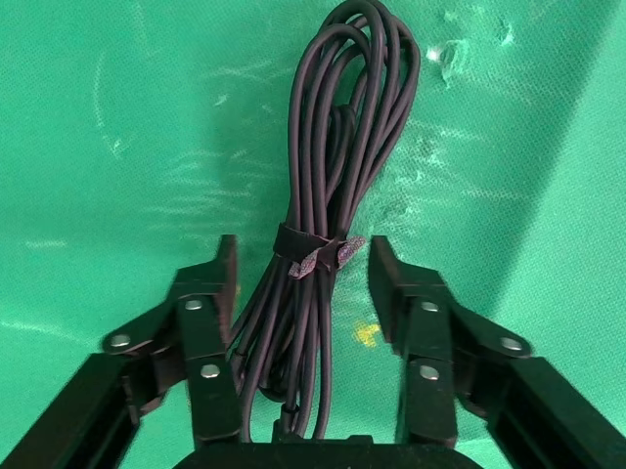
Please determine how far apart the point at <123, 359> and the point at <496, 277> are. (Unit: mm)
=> About 146 mm, straight-line.
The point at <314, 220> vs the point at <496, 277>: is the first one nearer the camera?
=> Yes
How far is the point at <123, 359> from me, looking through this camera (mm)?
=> Somewhere near 96 mm.
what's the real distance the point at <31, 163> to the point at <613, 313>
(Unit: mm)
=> Roughly 251 mm in a straight line.
